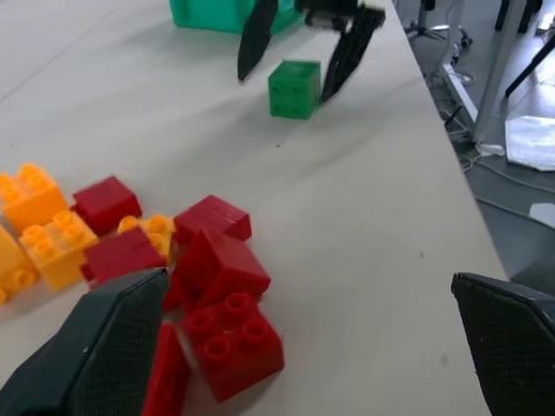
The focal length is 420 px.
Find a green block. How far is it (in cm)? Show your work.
Pixel: (295, 80)
Endpoints: (294, 61), (294, 118)
Span in pixels = 118 − 61 = 57 px
Real span ≈ 4.2 cm
Distance from the camera = focal length × real span / span in pixels = 420 × 4.2 / 57 = 30.9 cm
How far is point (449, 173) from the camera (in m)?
0.268
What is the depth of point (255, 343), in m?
0.150
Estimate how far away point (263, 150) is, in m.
0.300
